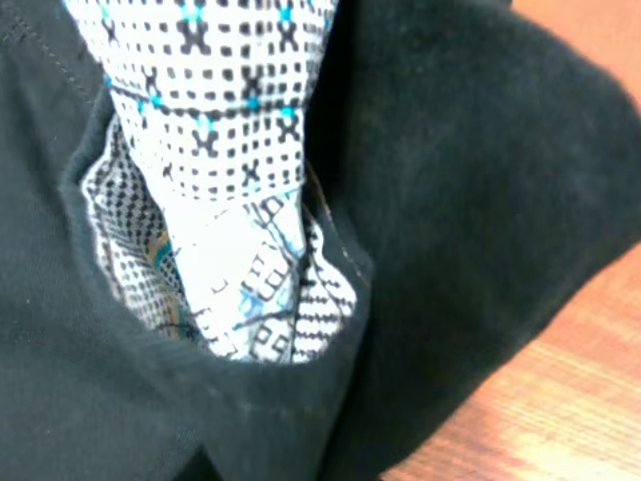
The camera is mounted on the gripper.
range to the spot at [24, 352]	0.128m
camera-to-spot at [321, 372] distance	0.098m
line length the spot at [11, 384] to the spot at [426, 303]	0.127m
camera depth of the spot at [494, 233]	0.104m
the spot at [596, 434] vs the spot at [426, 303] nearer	the spot at [426, 303]
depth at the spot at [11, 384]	0.126m
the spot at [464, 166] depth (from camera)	0.107m
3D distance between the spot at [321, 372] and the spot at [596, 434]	0.134m
